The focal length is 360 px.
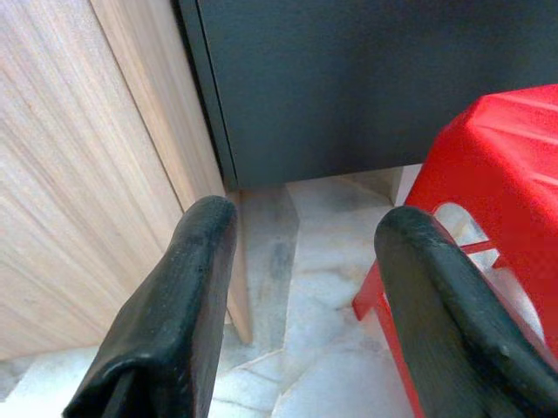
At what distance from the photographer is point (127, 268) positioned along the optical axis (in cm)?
40.2

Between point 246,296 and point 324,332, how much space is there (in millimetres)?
153

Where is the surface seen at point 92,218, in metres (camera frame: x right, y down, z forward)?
(-0.173, 0.009, 0.332)

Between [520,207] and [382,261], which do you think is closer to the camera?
[382,261]

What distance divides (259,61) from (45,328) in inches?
18.00

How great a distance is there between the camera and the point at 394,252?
9.3cm

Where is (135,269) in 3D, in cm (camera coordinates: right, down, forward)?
(-16.3, 6.9, 40.5)

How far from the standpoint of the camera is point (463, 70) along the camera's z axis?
45.5cm

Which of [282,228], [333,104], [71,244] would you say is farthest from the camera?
[282,228]

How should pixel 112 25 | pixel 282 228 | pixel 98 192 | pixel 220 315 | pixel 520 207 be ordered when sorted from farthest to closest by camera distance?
pixel 282 228 → pixel 98 192 → pixel 520 207 → pixel 112 25 → pixel 220 315

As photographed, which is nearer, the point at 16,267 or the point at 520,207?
the point at 520,207

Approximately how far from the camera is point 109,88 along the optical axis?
0.238 metres

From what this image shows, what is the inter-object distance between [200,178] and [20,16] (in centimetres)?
19.6

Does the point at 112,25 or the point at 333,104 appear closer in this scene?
the point at 112,25

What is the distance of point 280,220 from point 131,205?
0.504 m

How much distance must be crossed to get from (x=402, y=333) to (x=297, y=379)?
551mm

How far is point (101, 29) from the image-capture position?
0.691 feet

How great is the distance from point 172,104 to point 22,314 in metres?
0.361

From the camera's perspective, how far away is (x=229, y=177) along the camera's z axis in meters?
0.543

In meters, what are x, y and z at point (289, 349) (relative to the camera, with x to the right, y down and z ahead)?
(0.019, 0.243, 0.613)

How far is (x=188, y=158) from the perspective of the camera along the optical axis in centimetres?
33.1

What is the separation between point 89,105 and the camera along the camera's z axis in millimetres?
245

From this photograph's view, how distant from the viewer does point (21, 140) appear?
261 mm
